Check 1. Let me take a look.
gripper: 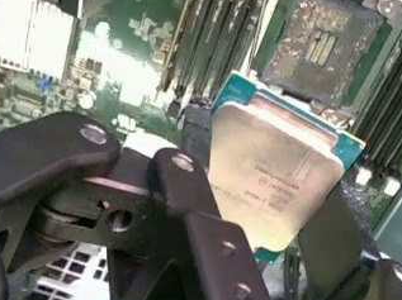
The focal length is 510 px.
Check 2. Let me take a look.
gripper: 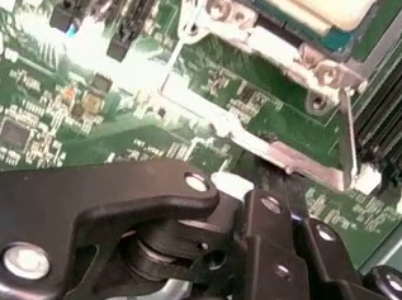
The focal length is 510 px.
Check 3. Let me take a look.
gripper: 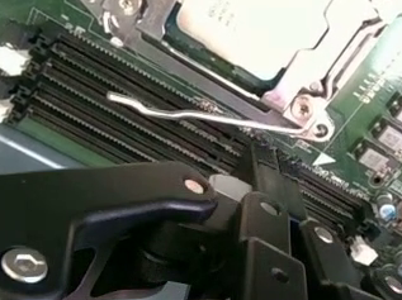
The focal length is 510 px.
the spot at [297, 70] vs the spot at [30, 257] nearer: spot at [30, 257]
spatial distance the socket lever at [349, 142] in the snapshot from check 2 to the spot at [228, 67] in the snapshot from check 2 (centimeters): 5.4
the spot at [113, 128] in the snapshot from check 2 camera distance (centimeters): 20.9
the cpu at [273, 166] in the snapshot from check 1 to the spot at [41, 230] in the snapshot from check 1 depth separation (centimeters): 4.6
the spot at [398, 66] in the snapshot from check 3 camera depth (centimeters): 17.6
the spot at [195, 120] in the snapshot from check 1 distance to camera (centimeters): 13.4
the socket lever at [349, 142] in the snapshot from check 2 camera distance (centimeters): 19.3
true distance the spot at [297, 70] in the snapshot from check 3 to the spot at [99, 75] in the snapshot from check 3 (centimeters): 7.1
